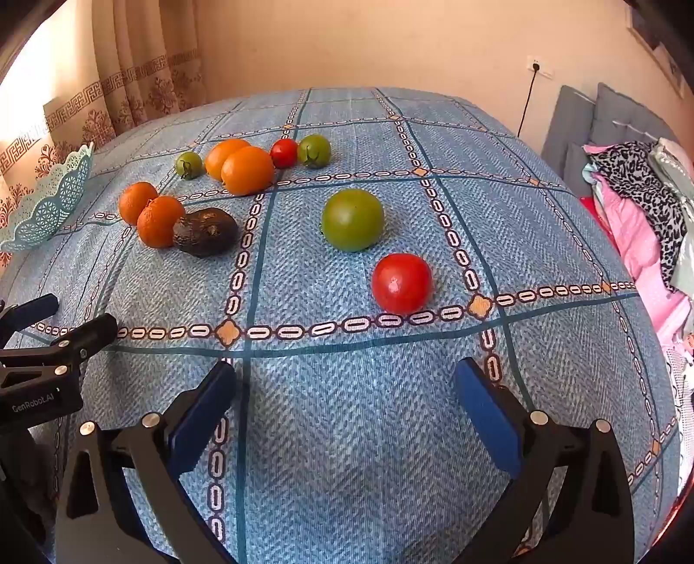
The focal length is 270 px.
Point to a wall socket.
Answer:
[538, 67]

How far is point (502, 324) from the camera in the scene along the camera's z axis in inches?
4.49

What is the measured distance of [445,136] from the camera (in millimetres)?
248

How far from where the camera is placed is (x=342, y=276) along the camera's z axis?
0.454 ft

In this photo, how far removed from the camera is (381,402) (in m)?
0.099

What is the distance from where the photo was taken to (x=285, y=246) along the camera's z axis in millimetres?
153

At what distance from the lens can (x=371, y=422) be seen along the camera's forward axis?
0.309 ft

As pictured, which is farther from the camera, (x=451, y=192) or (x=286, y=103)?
(x=286, y=103)

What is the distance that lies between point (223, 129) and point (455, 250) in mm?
321

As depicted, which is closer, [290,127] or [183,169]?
[183,169]

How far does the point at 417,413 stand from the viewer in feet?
0.315

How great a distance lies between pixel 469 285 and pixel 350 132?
21.0 cm

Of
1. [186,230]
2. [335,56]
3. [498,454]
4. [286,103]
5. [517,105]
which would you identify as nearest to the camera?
[498,454]

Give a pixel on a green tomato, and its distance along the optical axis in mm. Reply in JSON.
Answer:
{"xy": [352, 219], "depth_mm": 130}

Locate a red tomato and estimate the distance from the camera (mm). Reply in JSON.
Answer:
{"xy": [401, 283], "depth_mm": 111}

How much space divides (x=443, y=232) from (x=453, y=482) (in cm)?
13.5

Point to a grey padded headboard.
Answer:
(607, 117)

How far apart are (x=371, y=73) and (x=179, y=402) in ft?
3.924

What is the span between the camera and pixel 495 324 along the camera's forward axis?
0.115 metres

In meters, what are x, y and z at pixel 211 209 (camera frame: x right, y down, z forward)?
(-0.086, -0.049, 0.151)

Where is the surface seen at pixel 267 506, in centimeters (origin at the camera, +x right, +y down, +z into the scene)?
(-3.0, 8.5, 7.3)
